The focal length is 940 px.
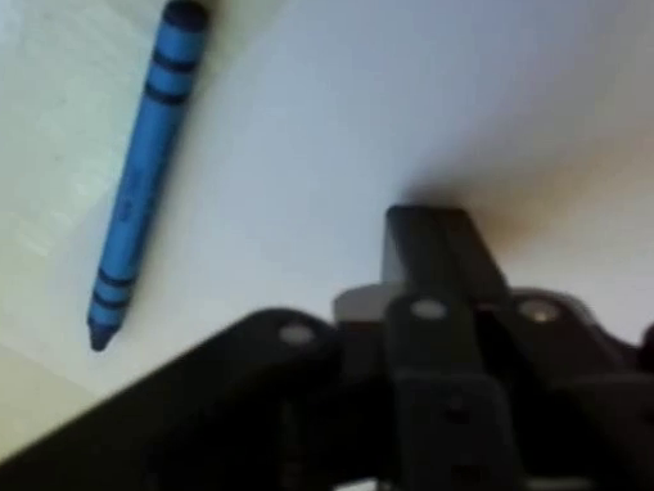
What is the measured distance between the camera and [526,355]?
0.121m

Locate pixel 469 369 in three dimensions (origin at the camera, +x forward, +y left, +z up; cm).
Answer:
(11.2, -1.6, -1.4)

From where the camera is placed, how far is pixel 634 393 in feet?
0.347

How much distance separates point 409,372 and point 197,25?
2.61 inches

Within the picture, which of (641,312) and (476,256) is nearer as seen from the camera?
(476,256)

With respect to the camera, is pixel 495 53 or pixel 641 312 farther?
pixel 641 312

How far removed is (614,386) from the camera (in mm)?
107

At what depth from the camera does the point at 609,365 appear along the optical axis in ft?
0.380

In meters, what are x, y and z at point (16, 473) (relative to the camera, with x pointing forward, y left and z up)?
(0.094, 0.031, -0.023)

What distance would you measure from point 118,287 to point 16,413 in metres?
0.057

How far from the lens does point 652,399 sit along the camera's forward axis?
0.105 metres

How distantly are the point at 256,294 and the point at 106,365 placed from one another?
0.042 metres

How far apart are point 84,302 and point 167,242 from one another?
0.087 ft

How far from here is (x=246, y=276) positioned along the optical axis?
18.4 cm

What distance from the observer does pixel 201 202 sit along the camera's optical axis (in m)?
0.172

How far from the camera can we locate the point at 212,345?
0.118 meters

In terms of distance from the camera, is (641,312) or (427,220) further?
(641,312)

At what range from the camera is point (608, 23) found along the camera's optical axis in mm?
142

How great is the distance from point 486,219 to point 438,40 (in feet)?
0.121

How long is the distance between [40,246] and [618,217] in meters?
0.108

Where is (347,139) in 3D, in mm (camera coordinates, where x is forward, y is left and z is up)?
(160, -3, 18)
